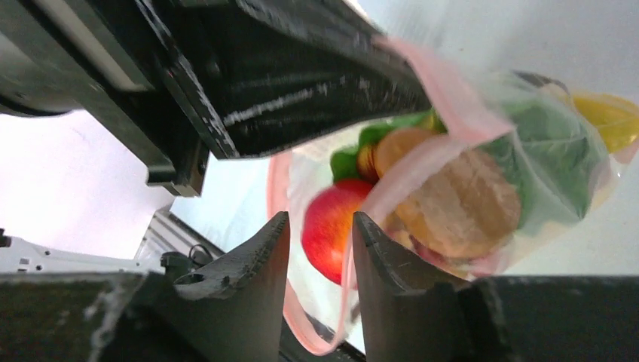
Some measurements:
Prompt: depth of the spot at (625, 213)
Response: Depth: 32.6 centimeters.

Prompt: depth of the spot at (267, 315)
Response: Depth: 9.1 centimeters.

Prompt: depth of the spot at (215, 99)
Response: Depth: 10.5 centimeters.

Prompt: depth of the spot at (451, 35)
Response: Depth: 49.8 centimeters.

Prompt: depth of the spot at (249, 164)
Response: Depth: 66.0 centimeters.

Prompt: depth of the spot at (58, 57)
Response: Depth: 7.3 centimeters.

